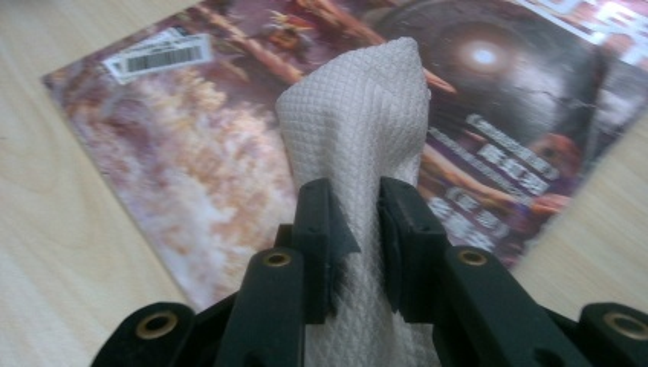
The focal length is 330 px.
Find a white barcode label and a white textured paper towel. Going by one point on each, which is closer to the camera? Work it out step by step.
White barcode label: at (185, 51), depth ≈ 15.3 cm
White textured paper towel: at (352, 110), depth ≈ 9.2 cm
Compare the depths: 9.2 < 15.3
Closer: white textured paper towel
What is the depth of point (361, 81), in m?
0.097
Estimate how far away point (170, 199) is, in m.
0.118
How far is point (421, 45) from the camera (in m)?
0.158
